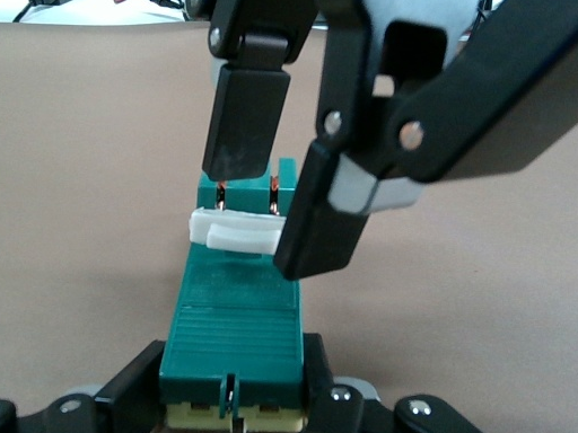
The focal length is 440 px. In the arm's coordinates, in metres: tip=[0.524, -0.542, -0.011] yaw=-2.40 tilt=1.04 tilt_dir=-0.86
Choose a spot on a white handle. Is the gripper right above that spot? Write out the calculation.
White handle: at (231, 236)
Where the gripper would land: (234, 358)
Error right in the picture ≈ -0.001 m
Error up in the picture ≈ 0.009 m
Picture right, in the arm's axes = (cos(yaw), sin(yaw)) = (cos(-2.40), sin(-2.40)) = (-0.737, -0.675)
Picture up, in the arm's axes = (-sin(yaw), cos(yaw)) = (0.675, -0.737)
Move = error right × picture right + error up × picture up = -0.001 × (-0.737, -0.675) + 0.009 × (0.675, -0.737) = (0.007, -0.006) m
Target = tip + move = (0.524, -0.542) + (0.007, -0.006) = (0.531, -0.548) m
Distance to move = √(0.007² + (-0.006)²) = 0.009 m
Lined up (within 0.02 m)? 0.009 < 0.02, so yes
